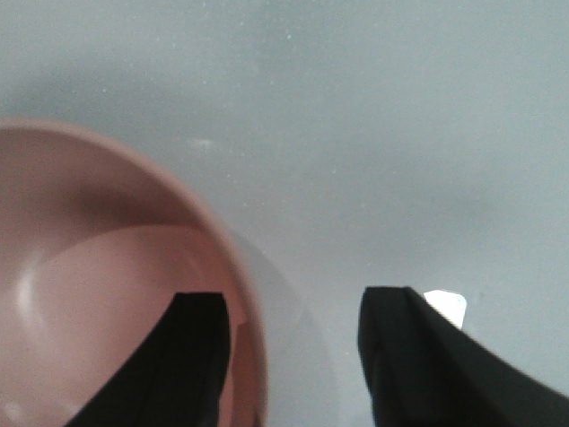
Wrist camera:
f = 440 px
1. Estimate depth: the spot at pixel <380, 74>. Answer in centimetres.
15.5 cm
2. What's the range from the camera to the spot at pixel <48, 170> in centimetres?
14.8 cm
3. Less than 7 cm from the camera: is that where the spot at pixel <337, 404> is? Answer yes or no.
no
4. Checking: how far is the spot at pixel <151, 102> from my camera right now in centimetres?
16.2 cm
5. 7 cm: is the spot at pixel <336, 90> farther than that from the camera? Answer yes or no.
yes
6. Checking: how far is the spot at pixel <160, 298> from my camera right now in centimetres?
16.6 cm
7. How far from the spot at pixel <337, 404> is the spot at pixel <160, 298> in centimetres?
7.8 cm
